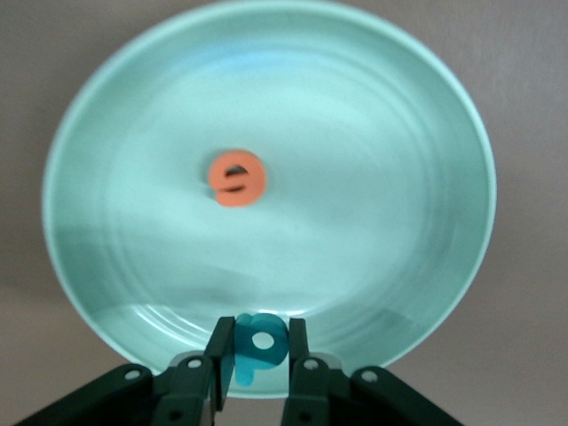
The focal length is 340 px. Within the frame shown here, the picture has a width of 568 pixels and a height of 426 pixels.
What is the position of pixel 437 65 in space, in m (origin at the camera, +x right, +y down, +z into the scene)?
(0.057, -0.056, 0.128)

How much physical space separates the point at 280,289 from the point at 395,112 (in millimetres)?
109

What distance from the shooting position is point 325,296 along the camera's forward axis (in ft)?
0.64

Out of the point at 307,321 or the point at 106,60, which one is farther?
the point at 307,321

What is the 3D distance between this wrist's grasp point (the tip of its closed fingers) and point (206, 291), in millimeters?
43

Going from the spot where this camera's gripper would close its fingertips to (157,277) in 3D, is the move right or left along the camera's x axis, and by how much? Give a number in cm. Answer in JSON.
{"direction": "left", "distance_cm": 5.6}

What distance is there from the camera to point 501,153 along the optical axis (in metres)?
0.17

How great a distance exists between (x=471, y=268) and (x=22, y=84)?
217 millimetres

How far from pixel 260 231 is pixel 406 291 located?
90 mm

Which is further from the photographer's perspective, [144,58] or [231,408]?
[231,408]

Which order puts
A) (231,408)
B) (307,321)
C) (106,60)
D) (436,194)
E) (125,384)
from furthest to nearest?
(231,408)
(307,321)
(436,194)
(106,60)
(125,384)

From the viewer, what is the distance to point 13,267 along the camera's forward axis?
0.18m

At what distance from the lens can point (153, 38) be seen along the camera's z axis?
0.12m

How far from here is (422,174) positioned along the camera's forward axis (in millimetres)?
165

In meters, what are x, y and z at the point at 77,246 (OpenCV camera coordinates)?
(-0.094, 0.014, 0.153)

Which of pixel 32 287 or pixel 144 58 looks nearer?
pixel 144 58

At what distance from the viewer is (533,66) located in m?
0.16

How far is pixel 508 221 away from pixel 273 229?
13.3 cm

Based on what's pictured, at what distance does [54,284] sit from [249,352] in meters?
0.12

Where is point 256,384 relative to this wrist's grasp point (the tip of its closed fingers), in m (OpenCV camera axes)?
(-0.006, 0.039, 0.034)

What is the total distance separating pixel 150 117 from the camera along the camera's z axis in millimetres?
141

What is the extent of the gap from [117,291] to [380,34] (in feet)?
0.54

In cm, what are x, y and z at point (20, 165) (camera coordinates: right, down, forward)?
(-12.0, -2.2, 15.4)

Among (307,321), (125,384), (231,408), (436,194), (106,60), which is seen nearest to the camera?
(125,384)

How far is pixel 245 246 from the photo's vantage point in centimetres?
17.7

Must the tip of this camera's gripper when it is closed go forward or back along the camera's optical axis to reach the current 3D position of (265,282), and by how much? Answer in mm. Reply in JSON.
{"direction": "forward", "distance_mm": 24}

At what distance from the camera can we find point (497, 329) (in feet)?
0.76
